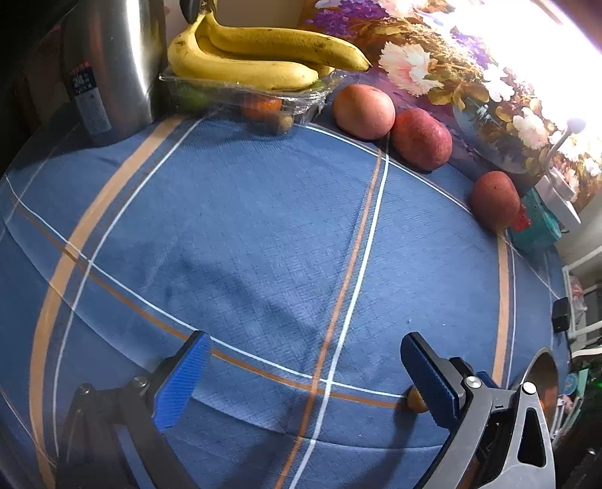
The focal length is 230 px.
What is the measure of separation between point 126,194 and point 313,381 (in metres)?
0.211

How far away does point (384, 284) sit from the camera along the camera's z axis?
6.78 inches

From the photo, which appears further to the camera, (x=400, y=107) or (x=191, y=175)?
(x=400, y=107)

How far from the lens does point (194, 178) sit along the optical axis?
16.7cm

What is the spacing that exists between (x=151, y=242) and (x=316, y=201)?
0.440 feet

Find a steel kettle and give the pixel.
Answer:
(113, 68)

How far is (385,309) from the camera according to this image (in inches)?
6.50

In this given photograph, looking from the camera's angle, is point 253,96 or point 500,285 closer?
point 253,96

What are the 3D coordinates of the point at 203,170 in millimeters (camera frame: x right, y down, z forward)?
(-86, -80, 172)

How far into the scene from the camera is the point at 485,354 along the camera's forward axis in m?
0.172

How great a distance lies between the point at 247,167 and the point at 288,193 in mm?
44

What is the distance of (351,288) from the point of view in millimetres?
165

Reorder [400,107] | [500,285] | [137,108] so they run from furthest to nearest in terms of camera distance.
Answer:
1. [400,107]
2. [500,285]
3. [137,108]

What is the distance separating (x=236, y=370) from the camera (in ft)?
0.421

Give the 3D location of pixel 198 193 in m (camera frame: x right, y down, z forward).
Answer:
(-0.085, -0.057, 0.164)

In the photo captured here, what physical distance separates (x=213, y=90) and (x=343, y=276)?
0.210 metres

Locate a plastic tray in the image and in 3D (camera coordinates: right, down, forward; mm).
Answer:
(301,102), at (-3, -136, 158)

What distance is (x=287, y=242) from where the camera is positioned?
166 mm

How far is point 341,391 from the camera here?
0.137 m
